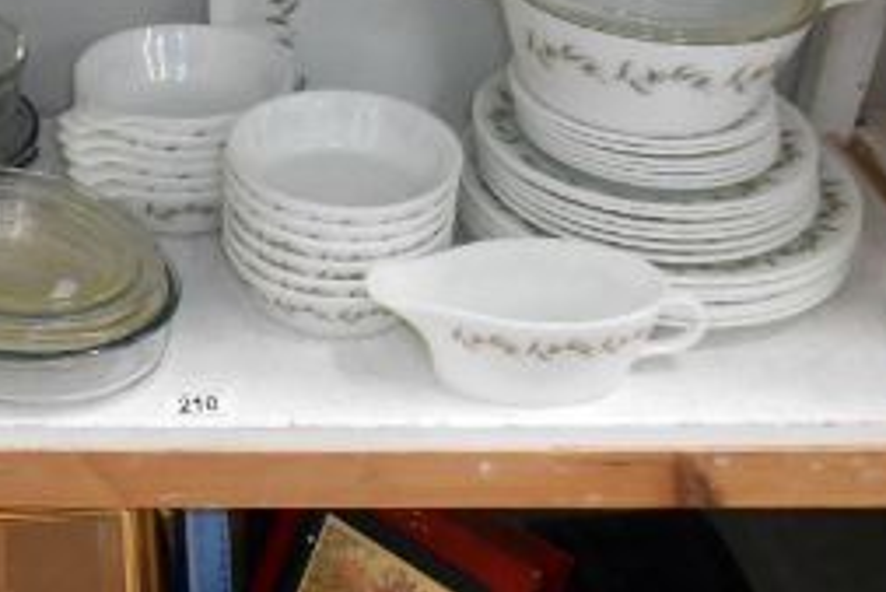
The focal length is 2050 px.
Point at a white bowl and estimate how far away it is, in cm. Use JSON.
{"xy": [344, 155], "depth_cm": 128.1}
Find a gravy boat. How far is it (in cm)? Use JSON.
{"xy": [537, 317], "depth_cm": 119.4}
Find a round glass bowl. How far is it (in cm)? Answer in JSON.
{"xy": [8, 285], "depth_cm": 123.5}
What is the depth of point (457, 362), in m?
1.157
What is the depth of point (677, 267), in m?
1.208
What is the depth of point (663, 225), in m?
1.200
